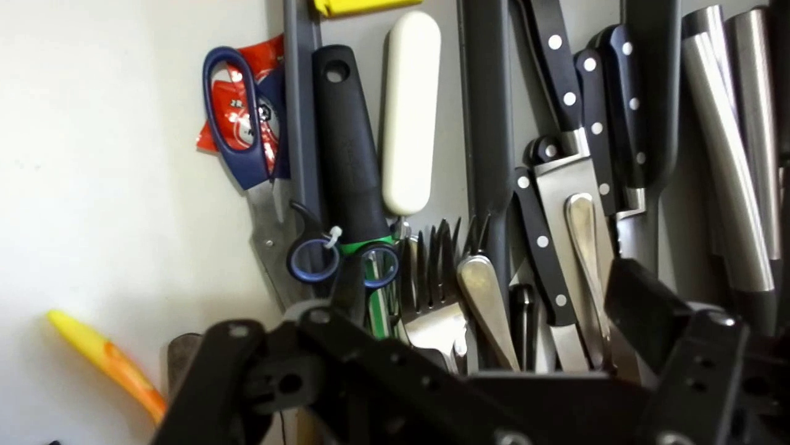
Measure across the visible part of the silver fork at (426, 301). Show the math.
Actual span ≈ 3.8 cm
Edge pixels: (401, 306), (458, 295)
Span in pixels = √((458 - 401)² + (306 - 295)²) = 58 px
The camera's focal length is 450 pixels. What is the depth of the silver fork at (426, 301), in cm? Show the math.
Depth = focal length × actual span / span in pixels = 450 × 3.8 / 58 = 29.5 cm
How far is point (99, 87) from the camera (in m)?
0.255
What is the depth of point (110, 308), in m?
0.273
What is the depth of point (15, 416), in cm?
27.4
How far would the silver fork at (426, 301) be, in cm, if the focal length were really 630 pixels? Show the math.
Depth = focal length × actual span / span in pixels = 630 × 3.8 / 58 = 41.3 cm
